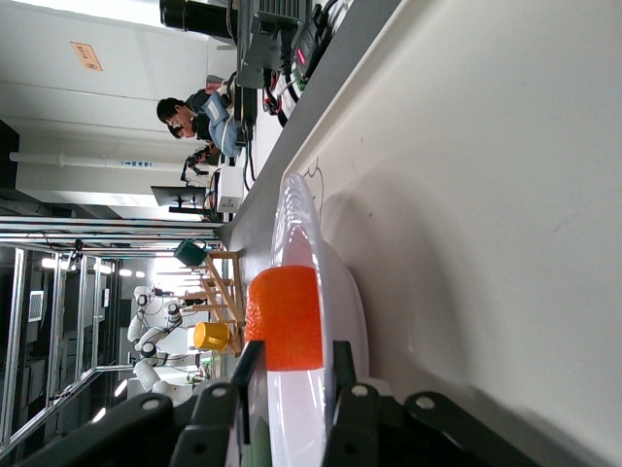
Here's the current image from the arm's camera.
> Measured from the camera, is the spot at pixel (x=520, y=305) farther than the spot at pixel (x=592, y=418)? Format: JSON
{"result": true}
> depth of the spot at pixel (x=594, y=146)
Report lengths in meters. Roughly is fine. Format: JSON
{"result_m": 0.09}
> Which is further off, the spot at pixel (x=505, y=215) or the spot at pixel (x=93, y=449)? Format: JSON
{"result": "spot at pixel (x=505, y=215)"}
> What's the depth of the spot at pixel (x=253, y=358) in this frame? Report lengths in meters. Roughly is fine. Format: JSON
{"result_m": 0.15}
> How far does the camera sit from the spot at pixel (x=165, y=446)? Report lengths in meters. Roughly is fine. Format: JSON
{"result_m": 0.09}
